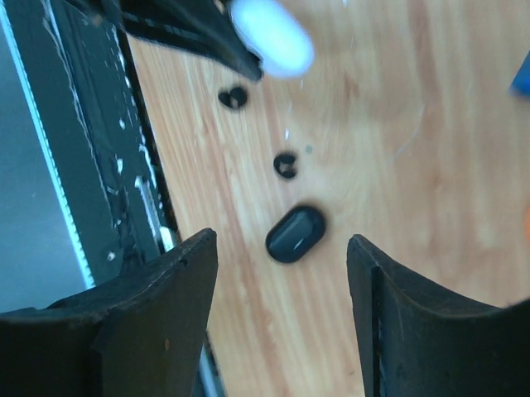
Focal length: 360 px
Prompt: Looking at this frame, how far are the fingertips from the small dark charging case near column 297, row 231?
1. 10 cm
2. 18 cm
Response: 2. 18 cm

